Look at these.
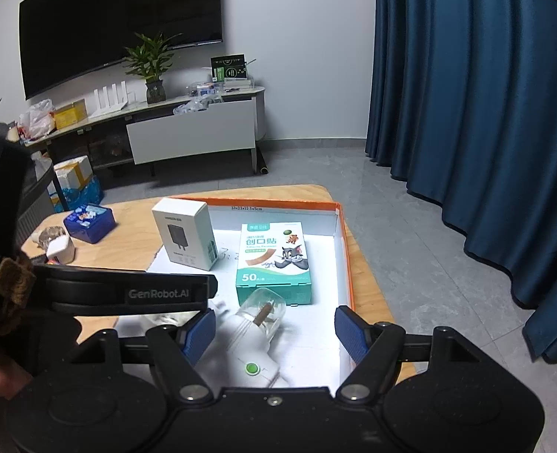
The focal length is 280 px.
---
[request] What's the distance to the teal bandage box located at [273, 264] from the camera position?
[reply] 266 mm
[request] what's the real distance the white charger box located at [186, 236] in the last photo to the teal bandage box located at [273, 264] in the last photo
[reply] 97 mm
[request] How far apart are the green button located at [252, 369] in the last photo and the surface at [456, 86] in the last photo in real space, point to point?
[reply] 1262 mm
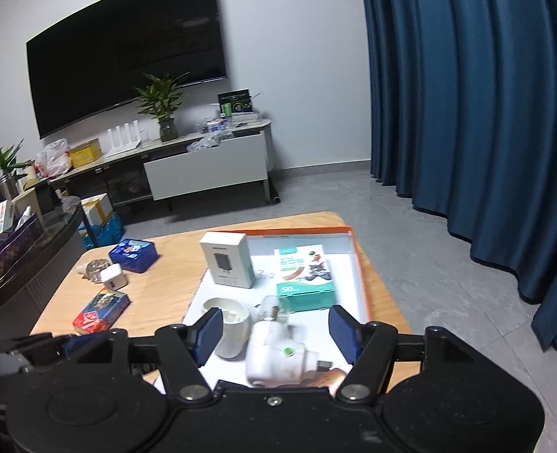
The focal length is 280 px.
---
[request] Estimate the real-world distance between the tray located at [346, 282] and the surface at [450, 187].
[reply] 1106 mm
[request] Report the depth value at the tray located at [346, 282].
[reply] 367 mm
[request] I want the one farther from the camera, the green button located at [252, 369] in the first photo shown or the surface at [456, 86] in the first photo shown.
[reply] the surface at [456, 86] in the first photo shown
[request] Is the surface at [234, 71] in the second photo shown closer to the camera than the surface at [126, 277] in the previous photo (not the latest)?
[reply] no
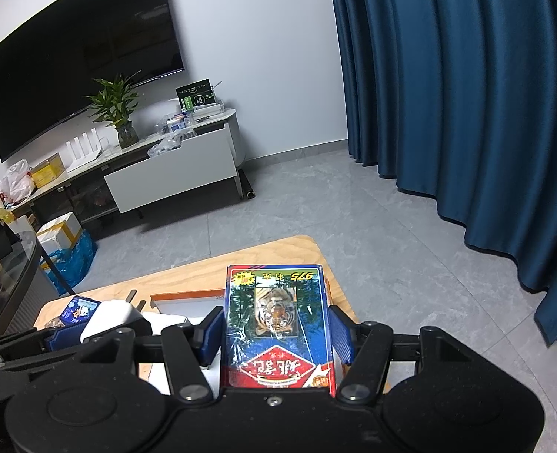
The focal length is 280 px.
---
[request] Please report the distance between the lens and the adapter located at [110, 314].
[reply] 153 mm
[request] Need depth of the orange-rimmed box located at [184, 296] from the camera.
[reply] 326 mm
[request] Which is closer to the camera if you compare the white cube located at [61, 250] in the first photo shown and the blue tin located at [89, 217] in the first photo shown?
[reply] the white cube
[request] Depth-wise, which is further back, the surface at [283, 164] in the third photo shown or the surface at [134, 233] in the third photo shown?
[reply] the surface at [283, 164] in the third photo shown
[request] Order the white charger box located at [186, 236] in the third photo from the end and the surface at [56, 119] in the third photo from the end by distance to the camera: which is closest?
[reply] the white charger box located at [186, 236] in the third photo from the end
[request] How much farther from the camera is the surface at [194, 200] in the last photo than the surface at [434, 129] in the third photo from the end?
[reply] 490 mm
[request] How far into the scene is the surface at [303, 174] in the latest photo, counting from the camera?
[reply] 1609 mm
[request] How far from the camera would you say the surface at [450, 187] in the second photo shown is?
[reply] 1141 mm
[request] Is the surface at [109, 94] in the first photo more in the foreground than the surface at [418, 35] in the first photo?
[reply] no
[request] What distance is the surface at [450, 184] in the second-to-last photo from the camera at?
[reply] 1132 mm
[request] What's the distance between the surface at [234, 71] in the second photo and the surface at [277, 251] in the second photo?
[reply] 1529 mm
